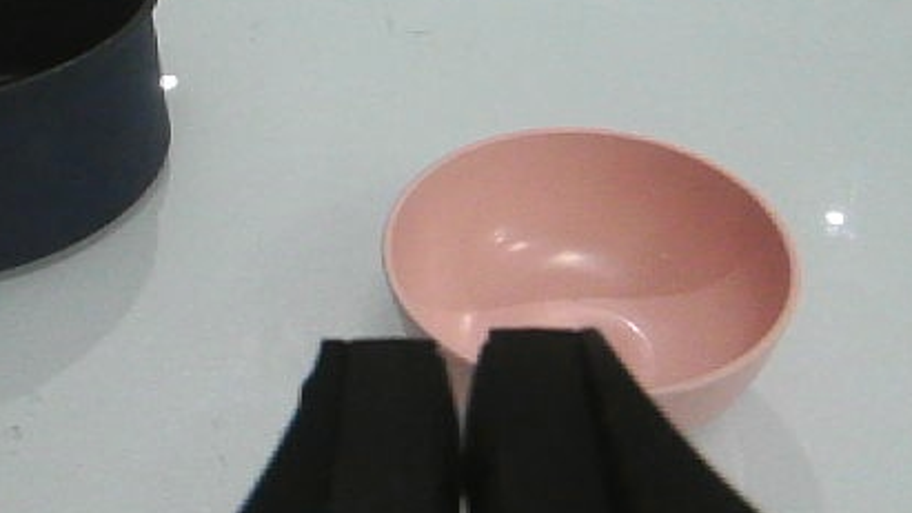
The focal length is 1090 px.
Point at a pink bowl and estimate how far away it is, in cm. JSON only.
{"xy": [606, 232], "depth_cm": 41.3}
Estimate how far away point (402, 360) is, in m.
0.105
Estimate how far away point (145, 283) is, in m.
0.429
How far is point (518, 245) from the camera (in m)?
0.411
